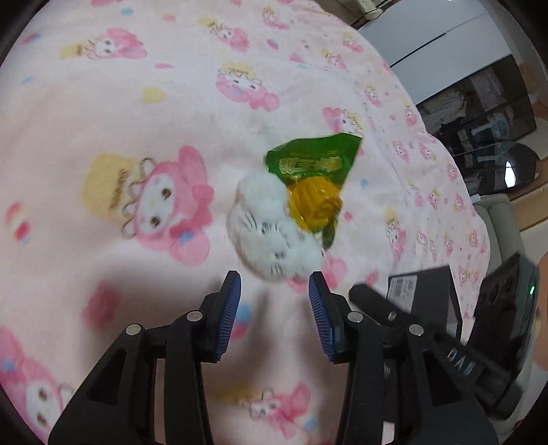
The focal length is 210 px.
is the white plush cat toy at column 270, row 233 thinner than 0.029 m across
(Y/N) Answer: N
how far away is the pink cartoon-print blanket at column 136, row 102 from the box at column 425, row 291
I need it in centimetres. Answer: My estimate is 39.7 cm.
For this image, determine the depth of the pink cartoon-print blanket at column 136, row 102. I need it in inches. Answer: Looks like 4.4 in.
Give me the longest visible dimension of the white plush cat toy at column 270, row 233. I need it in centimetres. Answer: Looks like 9.5 cm.
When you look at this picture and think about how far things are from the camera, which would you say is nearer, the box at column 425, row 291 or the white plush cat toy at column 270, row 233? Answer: Closer: the white plush cat toy
